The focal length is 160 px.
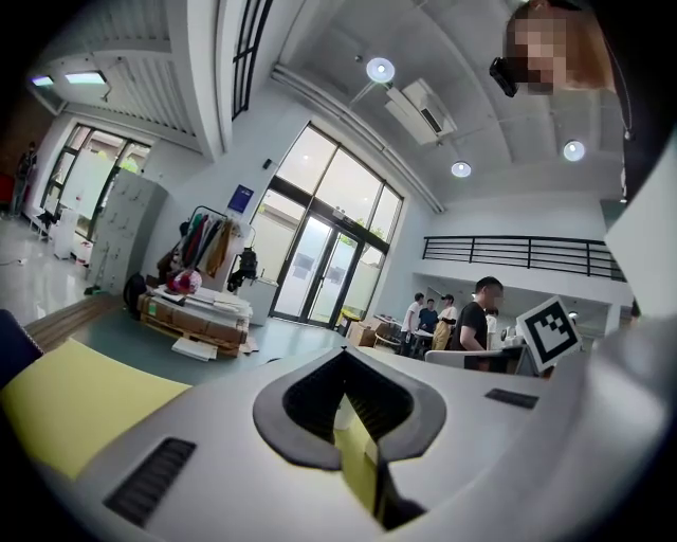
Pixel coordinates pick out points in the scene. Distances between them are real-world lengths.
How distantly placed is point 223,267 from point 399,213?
4.694 metres

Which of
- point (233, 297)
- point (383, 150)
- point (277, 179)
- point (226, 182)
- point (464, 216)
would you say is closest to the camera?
point (233, 297)

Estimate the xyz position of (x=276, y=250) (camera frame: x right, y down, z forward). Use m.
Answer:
(-1.272, -0.381, 3.065)

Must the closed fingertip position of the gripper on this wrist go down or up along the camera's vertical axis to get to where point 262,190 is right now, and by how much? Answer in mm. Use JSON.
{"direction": "up", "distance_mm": 1473}

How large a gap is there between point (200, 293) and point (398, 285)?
442.8 cm

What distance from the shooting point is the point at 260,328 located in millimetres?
2397

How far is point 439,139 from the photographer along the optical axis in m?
3.209

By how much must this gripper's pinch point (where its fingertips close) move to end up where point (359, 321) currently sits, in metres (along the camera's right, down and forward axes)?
(0.433, 1.165, 3.532)

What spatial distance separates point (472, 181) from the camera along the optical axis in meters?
3.978

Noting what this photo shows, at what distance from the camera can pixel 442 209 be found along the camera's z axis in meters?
4.587

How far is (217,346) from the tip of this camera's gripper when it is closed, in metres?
1.970

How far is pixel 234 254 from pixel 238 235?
31.3 centimetres

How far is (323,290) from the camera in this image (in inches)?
145.03

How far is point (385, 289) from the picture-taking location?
13.897 feet

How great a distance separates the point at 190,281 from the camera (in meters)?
1.400

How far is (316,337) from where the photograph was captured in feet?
9.815

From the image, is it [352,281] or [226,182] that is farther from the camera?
[352,281]

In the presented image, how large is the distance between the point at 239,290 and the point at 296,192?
222.2cm

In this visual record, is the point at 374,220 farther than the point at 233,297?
Yes

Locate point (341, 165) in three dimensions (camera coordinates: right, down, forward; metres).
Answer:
(0.021, -2.615, 3.627)

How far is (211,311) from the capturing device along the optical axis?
56.94 inches

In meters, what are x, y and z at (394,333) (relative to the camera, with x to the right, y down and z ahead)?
(1.247, 1.503, 3.474)

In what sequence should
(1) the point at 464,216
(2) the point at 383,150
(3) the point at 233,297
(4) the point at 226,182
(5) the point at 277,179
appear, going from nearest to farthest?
(3) the point at 233,297
(4) the point at 226,182
(5) the point at 277,179
(2) the point at 383,150
(1) the point at 464,216

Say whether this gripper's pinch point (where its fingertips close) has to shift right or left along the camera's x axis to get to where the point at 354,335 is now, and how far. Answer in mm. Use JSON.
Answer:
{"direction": "right", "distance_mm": 305}

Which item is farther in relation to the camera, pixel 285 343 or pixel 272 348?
pixel 285 343

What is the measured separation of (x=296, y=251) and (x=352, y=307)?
2.041 m

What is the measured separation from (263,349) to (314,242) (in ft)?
7.712
